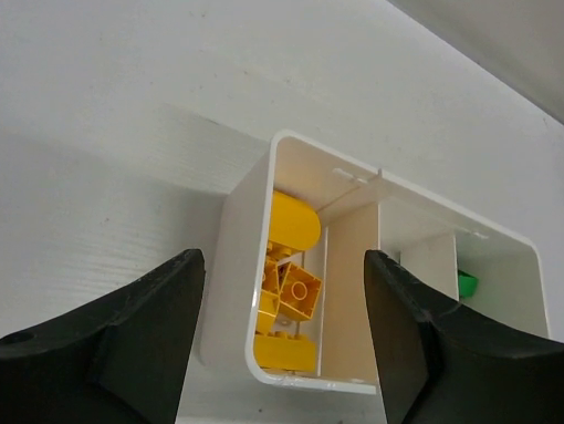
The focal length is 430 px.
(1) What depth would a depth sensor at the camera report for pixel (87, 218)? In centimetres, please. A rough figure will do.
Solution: 27 centimetres
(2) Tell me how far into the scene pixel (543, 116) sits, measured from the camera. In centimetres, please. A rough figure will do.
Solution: 72 centimetres
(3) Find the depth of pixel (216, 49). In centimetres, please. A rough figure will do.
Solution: 37 centimetres
